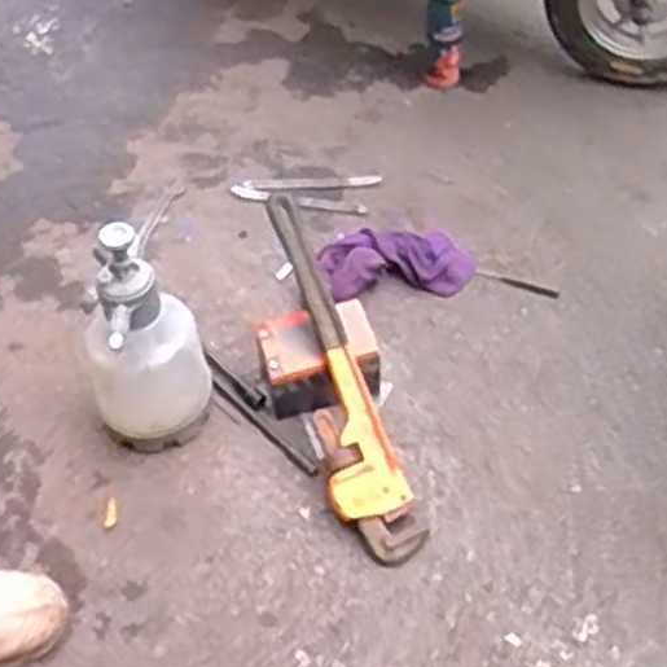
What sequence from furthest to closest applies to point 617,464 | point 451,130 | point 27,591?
point 451,130
point 617,464
point 27,591

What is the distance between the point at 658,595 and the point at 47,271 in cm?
98.3

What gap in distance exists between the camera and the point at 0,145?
5.768ft

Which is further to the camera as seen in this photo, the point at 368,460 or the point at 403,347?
the point at 403,347

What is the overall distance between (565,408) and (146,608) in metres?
0.608

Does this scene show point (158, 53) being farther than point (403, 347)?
Yes

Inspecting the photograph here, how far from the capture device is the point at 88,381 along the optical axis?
1418 millimetres

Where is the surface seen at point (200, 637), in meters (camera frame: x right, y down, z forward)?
(-0.157, 0.355, 1.223)

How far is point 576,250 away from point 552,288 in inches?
3.60

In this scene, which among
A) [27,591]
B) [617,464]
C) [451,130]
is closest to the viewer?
[27,591]

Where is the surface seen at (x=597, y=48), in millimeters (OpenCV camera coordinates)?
(470, -508, 1782)

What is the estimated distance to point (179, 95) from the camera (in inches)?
71.57

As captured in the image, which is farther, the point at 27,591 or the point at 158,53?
the point at 158,53

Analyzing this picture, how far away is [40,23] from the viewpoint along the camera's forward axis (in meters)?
1.961

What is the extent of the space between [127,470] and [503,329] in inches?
22.37

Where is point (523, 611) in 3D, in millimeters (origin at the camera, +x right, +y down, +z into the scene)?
(224, 325, 1227)

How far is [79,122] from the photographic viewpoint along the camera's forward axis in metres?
1.813

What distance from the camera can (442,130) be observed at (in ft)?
5.853

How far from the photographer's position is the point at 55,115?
1839 millimetres

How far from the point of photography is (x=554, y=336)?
1479 millimetres

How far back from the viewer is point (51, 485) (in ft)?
4.374

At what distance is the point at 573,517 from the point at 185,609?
1.615 feet

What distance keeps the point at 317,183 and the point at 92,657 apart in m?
0.828
